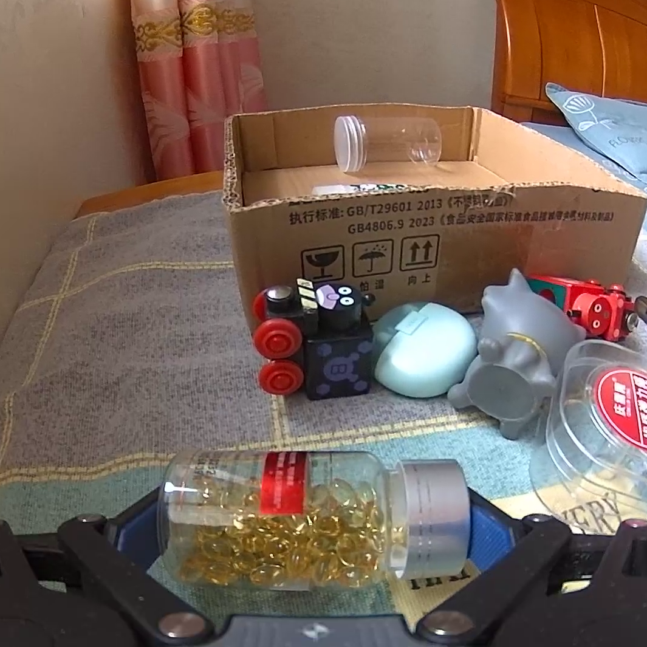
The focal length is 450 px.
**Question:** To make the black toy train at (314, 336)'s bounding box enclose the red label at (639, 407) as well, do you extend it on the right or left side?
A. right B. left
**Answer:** A

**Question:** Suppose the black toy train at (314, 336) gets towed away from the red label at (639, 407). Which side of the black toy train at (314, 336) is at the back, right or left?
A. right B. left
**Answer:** A

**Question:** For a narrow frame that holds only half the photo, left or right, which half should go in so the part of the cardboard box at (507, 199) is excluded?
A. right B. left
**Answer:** B

